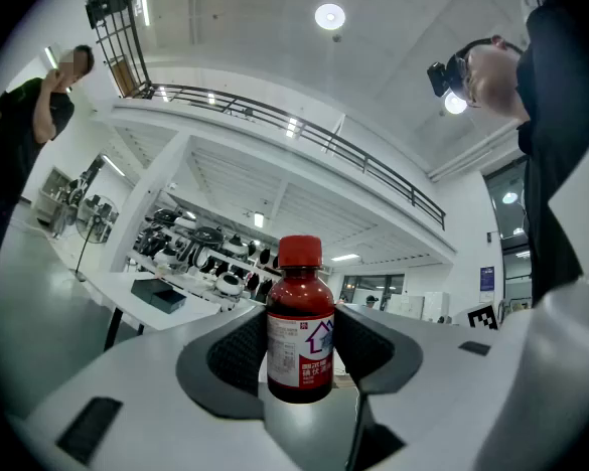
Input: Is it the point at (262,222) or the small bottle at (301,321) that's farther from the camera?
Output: The point at (262,222).
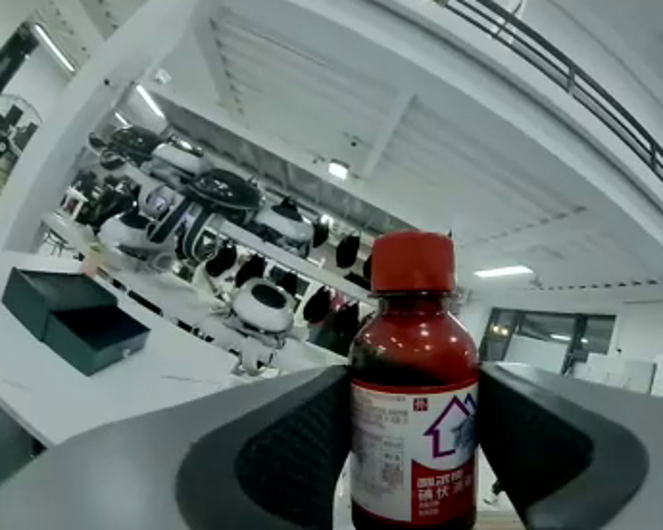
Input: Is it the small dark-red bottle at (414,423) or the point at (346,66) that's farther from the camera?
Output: The point at (346,66).
